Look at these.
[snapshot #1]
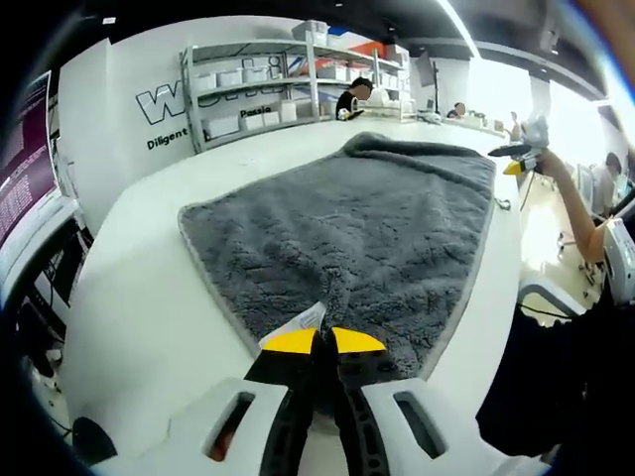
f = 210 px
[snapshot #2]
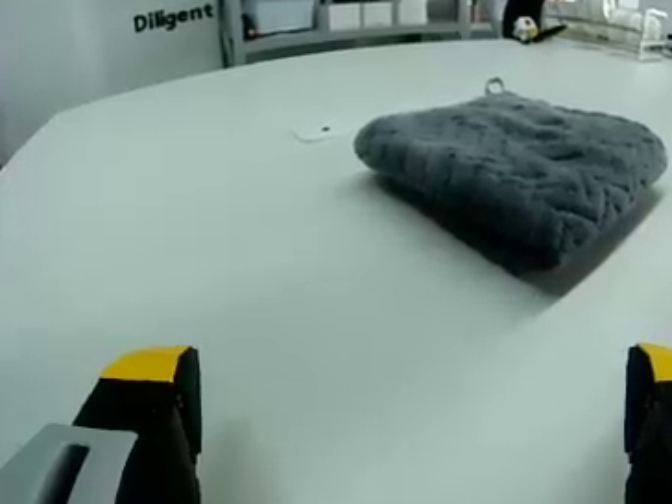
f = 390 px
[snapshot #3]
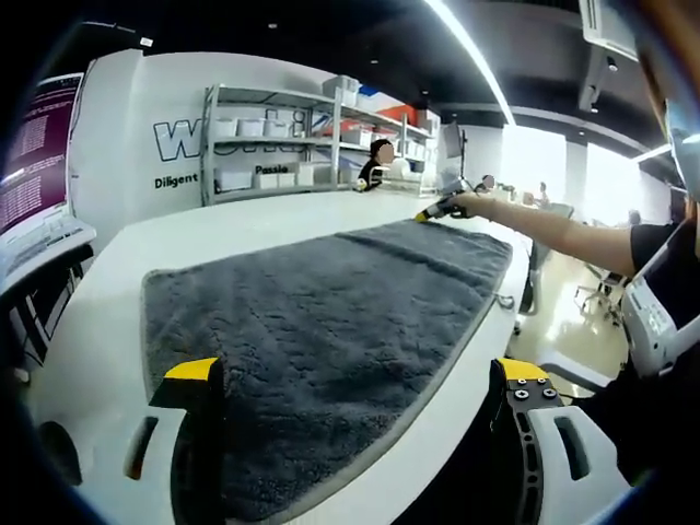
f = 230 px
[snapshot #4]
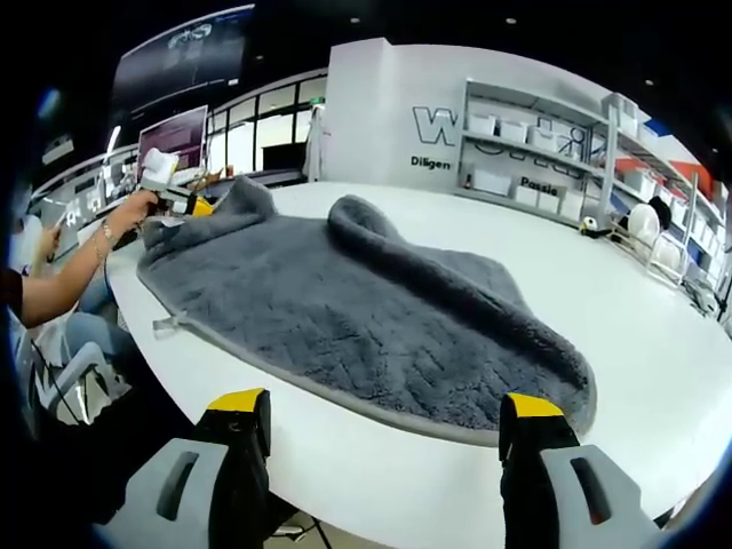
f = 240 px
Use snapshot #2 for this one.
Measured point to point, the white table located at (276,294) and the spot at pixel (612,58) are 118.5 cm apart.
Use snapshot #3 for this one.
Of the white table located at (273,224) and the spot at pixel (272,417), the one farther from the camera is the white table located at (273,224).
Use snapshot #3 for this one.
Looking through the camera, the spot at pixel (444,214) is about 58.7 cm away.
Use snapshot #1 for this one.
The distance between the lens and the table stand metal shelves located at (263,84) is 187.2 cm.
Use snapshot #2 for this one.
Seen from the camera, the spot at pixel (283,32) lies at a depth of 201.5 cm.
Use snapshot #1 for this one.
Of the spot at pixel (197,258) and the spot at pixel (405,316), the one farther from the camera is the spot at pixel (197,258).
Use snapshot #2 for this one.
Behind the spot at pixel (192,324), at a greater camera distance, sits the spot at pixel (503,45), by 77.4 cm.
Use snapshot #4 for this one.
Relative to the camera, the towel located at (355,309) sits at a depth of 21.1 cm.
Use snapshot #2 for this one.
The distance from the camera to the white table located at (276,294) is 20.7 cm.
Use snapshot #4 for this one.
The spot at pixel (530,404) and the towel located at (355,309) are 15.8 cm apart.
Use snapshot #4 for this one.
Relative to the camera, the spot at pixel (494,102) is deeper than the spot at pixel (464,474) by 173.4 cm.
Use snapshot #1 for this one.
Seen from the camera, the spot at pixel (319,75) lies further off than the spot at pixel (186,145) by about 54.7 cm.
